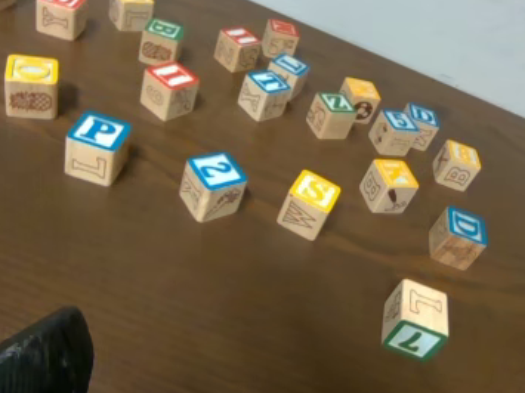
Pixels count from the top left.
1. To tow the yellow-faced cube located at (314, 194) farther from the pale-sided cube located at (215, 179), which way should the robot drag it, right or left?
right
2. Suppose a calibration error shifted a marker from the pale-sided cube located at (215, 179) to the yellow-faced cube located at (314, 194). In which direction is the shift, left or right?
right
